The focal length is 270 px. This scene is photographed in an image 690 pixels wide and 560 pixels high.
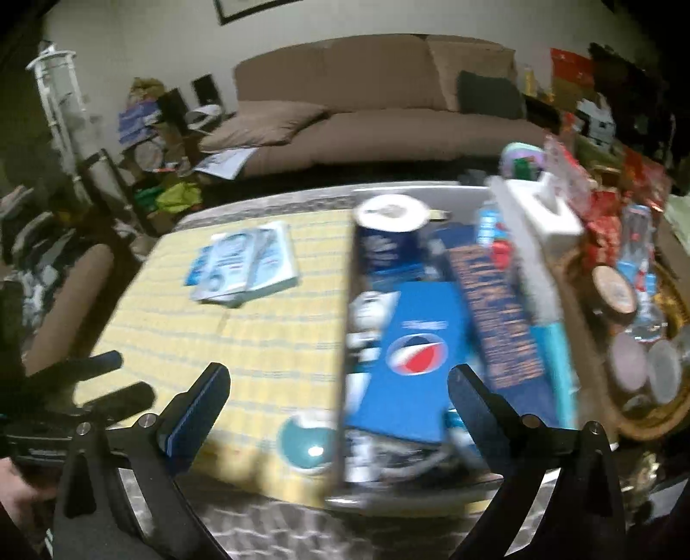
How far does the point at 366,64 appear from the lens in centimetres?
110.9

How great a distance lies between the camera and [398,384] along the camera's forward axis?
7.71 inches

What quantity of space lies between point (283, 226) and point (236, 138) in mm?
850

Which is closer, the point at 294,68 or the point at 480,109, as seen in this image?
the point at 480,109

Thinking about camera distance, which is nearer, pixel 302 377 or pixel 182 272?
pixel 302 377

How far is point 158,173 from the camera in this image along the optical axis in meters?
1.216

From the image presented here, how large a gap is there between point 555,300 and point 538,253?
0.061 m

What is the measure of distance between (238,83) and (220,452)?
73.23 inches

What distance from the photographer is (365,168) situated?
1.028m

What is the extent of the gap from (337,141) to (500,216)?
35.16 inches

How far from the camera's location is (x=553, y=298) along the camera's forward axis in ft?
0.633

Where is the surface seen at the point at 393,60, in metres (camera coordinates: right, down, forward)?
(0.309, -1.268, 1.070)

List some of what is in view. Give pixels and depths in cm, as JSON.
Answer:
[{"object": "toilet roll", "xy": [390, 215], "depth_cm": 35.2}, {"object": "dark blue noodle pack", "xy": [495, 310], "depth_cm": 20.6}, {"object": "white tissue box", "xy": [543, 211], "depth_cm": 33.5}, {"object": "brown sofa", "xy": [388, 112], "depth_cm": 118.5}, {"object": "white brush", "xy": [530, 250], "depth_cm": 23.3}, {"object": "blue Pepsi box", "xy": [413, 353], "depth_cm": 21.3}]

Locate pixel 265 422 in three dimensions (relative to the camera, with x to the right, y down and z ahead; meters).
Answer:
(-0.091, 0.170, 0.290)

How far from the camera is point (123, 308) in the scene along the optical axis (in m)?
0.483

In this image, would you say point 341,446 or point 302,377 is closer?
point 341,446

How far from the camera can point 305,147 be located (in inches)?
39.95

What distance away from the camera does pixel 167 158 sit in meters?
1.278
